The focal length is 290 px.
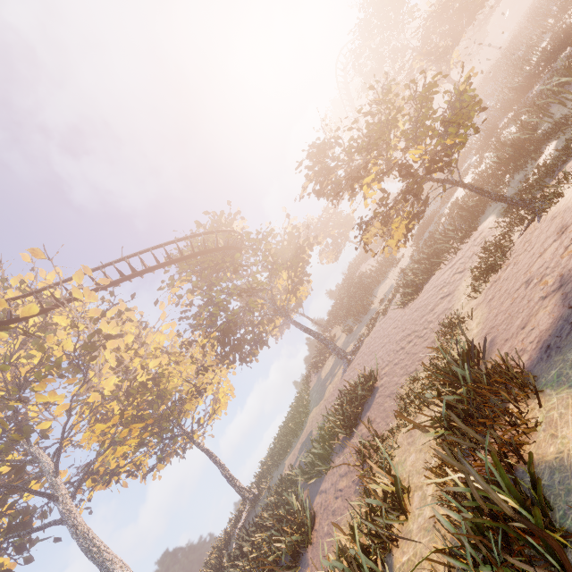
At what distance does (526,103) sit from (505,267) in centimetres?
1644

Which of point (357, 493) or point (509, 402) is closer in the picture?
point (509, 402)

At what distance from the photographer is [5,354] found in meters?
21.9

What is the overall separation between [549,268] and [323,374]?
91.2 feet

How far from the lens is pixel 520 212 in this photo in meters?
10.0

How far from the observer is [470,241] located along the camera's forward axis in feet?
42.5

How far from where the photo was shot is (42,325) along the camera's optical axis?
85.3 ft

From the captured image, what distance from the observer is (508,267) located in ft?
28.1

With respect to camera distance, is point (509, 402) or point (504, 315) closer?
point (509, 402)

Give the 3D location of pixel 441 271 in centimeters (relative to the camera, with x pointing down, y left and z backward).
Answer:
(-74, -777, -1434)

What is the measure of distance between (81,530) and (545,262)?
2723cm

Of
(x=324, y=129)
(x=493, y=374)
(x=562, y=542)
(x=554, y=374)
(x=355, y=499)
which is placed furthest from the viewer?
(x=324, y=129)

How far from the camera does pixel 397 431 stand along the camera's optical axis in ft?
29.8

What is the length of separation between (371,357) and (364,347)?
4.45 metres

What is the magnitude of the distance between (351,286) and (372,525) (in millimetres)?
37647

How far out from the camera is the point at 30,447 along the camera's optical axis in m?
21.7

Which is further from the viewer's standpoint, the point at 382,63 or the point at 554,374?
the point at 382,63

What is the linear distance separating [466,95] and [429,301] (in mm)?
8426

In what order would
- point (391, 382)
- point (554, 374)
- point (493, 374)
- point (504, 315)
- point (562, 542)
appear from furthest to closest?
point (391, 382)
point (504, 315)
point (493, 374)
point (554, 374)
point (562, 542)

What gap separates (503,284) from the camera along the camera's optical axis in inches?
320

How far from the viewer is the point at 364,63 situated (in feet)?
85.3

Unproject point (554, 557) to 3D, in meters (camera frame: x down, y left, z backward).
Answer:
(2.24, -2.22, -2.37)

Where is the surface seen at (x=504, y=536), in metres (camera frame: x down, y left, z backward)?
(2.58, -2.25, -2.95)
